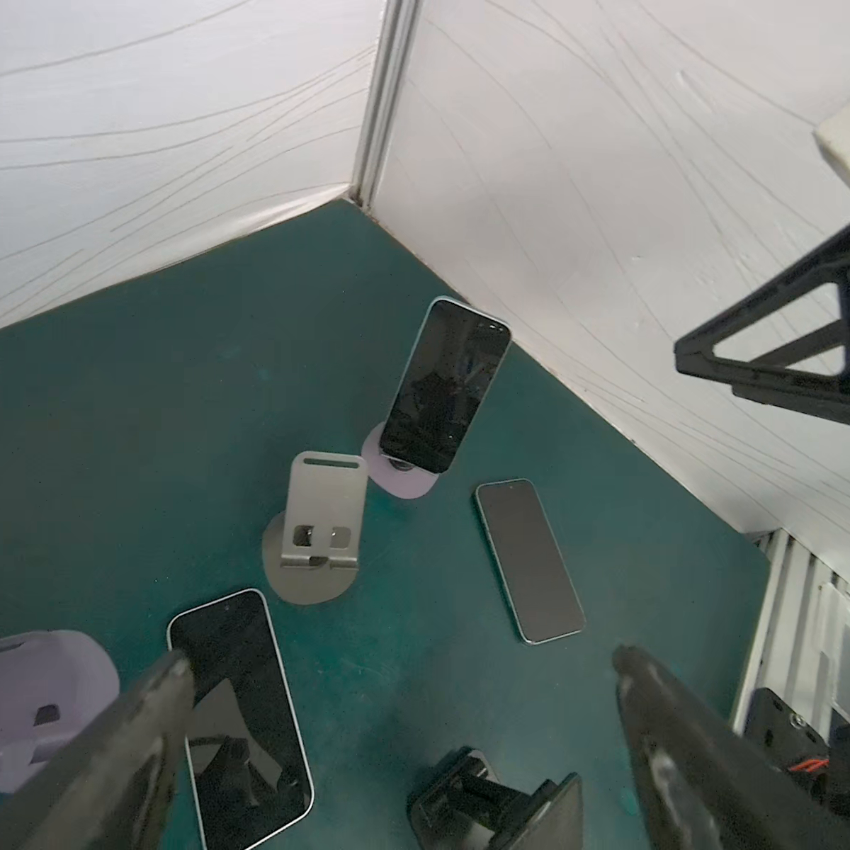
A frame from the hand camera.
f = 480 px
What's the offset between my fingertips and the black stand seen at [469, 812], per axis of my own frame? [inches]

1.7 inches right / 10.4 inches down / 4.0 inches forward

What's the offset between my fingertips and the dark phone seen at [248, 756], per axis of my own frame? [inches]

4.2 inches left / 10.3 inches down / 5.1 inches forward

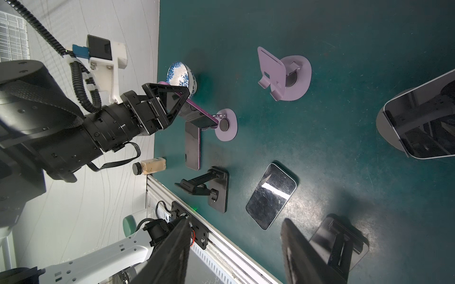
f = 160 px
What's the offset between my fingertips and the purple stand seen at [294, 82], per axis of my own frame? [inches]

4.8 inches right / 1.5 inches up / 10.9 inches forward

